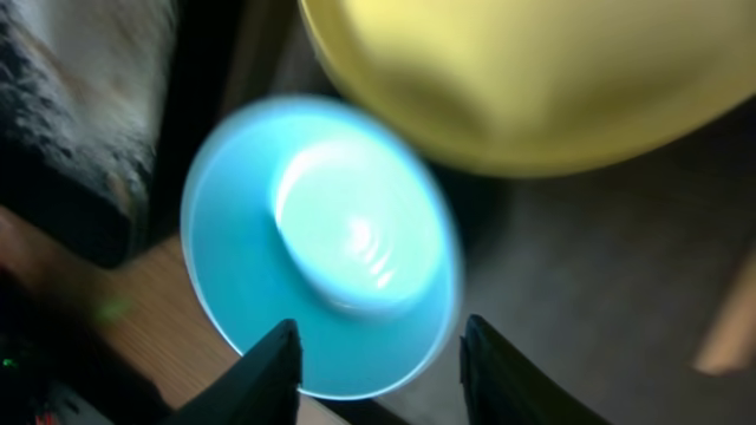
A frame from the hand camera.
Laterally, the yellow plate @ column 528, row 87 lies away from the gripper tips by 6 cm to the right.
To line the gripper up with the yellow plate @ column 528, row 87 in its own frame, it must move 5 cm up.
The light-blue bowl @ column 376, row 326 sits 9 cm from the gripper's fingertips.
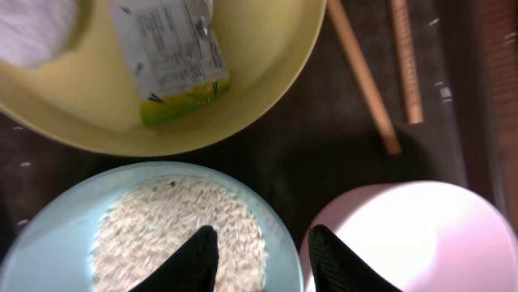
Laterally, the yellow plate @ column 70, row 97 lies away from the gripper tips by 10 cm to the left.
To line the gripper up with the yellow plate @ column 70, row 97 in its own frame, it must move 4 cm up.
The white tissue @ column 36, row 20 sits 13 cm from the gripper's fingertips.
